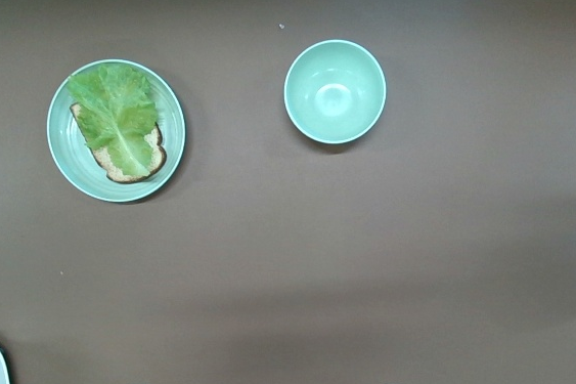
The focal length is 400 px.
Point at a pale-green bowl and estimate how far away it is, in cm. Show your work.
Position in the image: (336, 90)
Endpoints: (335, 40), (335, 143)
Size in pixels = 143 - 40 = 103 px
Actual size: about 13.5 cm
Depth = focal length * actual size / size in pixels = 400 * 13.5 / 103 = 52.4 cm
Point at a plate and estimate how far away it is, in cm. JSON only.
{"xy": [75, 160], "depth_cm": 57.7}
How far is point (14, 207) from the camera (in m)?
0.600
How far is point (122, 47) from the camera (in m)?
0.574
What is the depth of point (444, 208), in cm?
58.6
